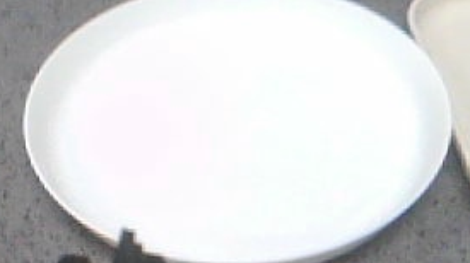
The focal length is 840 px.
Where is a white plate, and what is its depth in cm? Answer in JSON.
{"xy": [241, 123], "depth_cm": 38.9}
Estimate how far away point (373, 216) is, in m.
0.33
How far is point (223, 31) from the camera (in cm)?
43.4
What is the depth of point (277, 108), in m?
0.39
